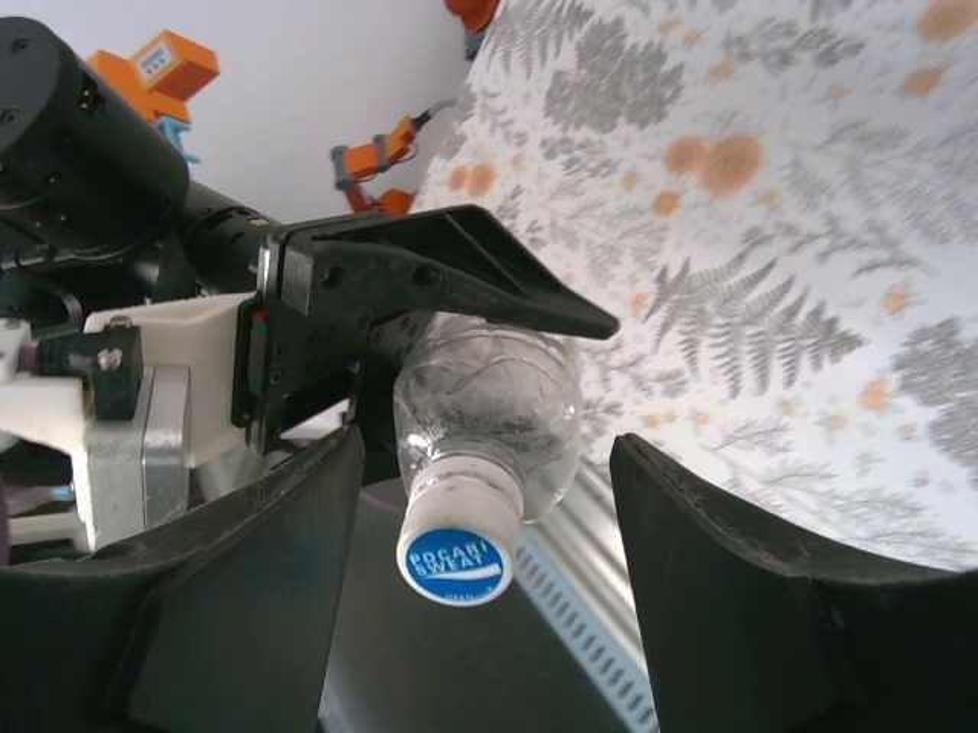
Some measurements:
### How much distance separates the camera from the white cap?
roughly 14.2 centimetres

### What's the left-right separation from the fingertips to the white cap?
left: 0.5 centimetres

